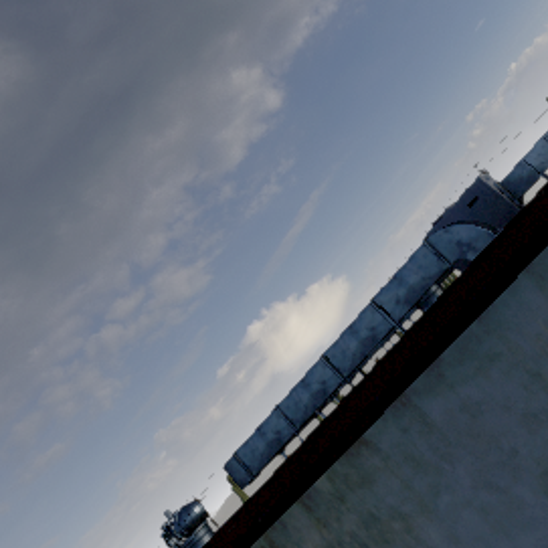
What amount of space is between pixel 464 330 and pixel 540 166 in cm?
697

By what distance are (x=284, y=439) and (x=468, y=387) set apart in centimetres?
471

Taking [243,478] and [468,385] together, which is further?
[243,478]

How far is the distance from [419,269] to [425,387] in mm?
3166

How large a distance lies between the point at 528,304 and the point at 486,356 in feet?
1.50

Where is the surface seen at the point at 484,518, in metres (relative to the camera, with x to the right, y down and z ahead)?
(1.41, 1.59, 4.72)

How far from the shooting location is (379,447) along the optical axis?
4.95 meters

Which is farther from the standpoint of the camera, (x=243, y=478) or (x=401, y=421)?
(x=243, y=478)

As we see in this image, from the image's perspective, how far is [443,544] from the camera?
488 centimetres

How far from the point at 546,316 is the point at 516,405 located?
63 centimetres

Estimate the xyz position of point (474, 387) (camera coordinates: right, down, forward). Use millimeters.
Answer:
(1342, 714, 4563)

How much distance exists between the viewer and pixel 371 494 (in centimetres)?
505

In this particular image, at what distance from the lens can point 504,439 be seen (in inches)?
179

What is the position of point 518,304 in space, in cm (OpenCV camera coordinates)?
(158, 16, 432)

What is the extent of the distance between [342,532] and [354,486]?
39 centimetres

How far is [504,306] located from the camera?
4363 millimetres

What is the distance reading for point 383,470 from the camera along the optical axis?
4973 mm

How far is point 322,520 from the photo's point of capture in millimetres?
5277

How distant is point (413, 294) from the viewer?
7.78 m

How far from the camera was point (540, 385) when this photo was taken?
4.37 metres
